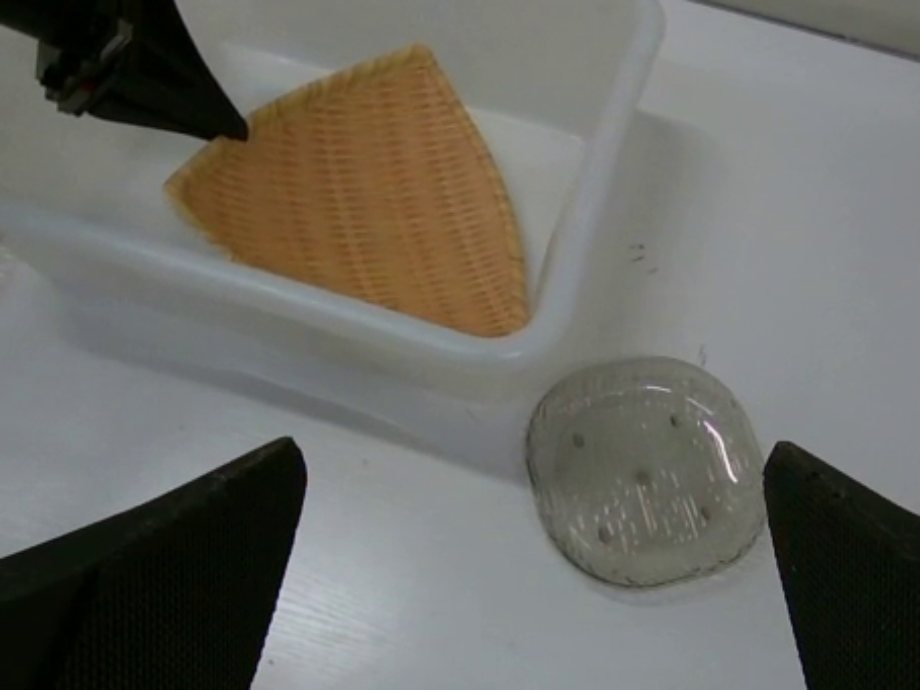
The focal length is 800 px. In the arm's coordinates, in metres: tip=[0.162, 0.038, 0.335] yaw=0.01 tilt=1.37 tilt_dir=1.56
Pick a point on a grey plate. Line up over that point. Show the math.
Grey plate: at (646, 466)
Spot straight below the gripper: (508, 673)
Gap right in the image: about 0.082 m
Gap up in the image: about 0.122 m
Image right, in the arm's axes = (cos(yaw), sin(yaw)) = (cos(0.01), sin(0.01)) = (1.000, 0.010)
Image up, in the arm's axes = (-sin(yaw), cos(yaw)) = (-0.010, 1.000)
Move = gap right * image right + gap up * image up = 0.082 * (1.000, 0.010) + 0.122 * (-0.010, 1.000) = (0.081, 0.123) m
New position = tip + move = (0.162, 0.038) + (0.081, 0.123) = (0.243, 0.161) m
Length of the move = sqrt(0.081^2 + 0.123^2) = 0.147 m
Lined up to begin with (within 0.02 m)? 0.147 >= 0.02, so no
